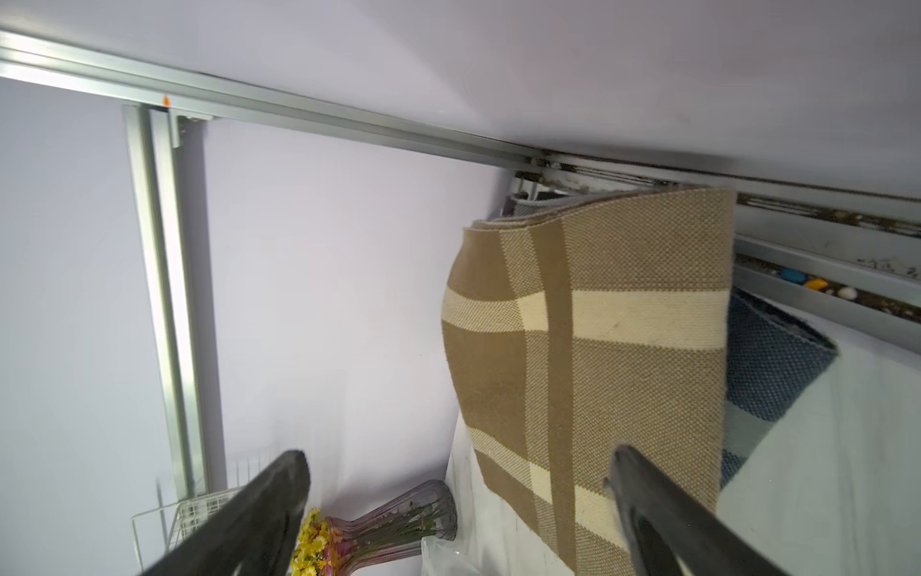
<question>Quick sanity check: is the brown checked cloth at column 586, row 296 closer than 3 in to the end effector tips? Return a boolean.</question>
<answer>False</answer>
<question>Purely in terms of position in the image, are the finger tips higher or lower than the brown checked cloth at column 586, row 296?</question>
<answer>Lower</answer>
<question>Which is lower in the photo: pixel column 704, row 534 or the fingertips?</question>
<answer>Pixel column 704, row 534</answer>
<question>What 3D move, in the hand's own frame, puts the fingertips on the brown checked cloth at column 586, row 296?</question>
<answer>3.6 in to the right, 0.8 in down and 5.4 in forward</answer>
